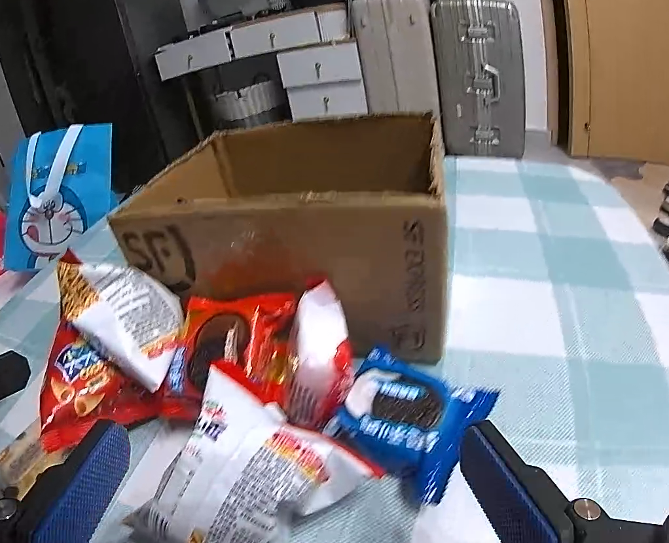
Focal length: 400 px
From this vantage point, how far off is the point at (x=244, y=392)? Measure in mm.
157 mm, roughly.
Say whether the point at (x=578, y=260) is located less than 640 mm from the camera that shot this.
Yes.
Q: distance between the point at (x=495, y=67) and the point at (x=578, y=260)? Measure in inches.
Roughly 59.0 in.
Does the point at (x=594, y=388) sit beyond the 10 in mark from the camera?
No.
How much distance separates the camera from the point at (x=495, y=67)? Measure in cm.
Roughly 142.0 cm from the viewpoint.
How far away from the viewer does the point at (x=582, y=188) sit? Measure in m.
0.383 m, roughly.
